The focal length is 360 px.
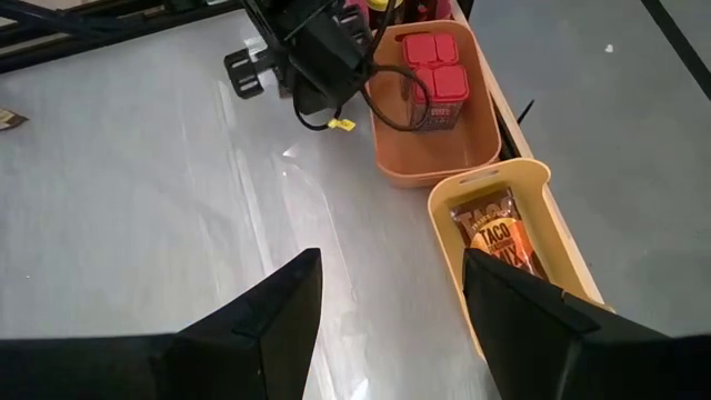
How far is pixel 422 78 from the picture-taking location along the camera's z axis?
1.415 feet

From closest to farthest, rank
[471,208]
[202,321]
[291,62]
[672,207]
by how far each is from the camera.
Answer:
[202,321]
[291,62]
[471,208]
[672,207]

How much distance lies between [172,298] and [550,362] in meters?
0.481

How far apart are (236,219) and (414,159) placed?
0.252m

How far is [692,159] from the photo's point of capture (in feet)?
4.529

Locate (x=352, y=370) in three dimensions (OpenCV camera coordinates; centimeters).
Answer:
(-0.9, 19.8, 42.0)

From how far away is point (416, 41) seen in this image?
447mm

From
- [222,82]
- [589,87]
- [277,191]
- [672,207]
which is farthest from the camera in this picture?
[589,87]

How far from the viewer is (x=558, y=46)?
5.134 ft

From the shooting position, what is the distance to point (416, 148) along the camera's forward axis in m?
0.493

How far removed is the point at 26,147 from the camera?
1.717ft

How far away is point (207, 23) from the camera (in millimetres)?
577

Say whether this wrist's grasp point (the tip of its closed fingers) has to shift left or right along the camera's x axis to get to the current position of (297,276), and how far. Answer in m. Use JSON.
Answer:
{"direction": "left", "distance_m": 0.025}

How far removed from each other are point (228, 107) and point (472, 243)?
0.392 m

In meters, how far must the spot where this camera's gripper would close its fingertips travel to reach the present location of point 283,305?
0.047

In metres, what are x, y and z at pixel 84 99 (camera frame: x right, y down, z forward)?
(-0.420, -0.154, 0.544)

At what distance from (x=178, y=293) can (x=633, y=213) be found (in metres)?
1.523

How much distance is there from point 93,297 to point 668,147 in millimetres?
1842

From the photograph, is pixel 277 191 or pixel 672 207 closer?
pixel 277 191

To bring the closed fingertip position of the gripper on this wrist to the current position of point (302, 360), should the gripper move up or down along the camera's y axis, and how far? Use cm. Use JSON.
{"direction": "down", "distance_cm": 1.8}

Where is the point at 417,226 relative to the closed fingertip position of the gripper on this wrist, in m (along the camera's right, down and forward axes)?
(0.062, 0.014, 0.358)

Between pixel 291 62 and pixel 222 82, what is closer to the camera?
pixel 291 62

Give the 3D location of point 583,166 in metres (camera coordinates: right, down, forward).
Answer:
(0.868, -0.135, 1.394)

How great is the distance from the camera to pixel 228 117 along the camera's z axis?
525 mm

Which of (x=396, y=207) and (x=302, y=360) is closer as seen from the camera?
(x=302, y=360)

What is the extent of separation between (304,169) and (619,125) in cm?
148.4

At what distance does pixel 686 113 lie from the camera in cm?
143.9
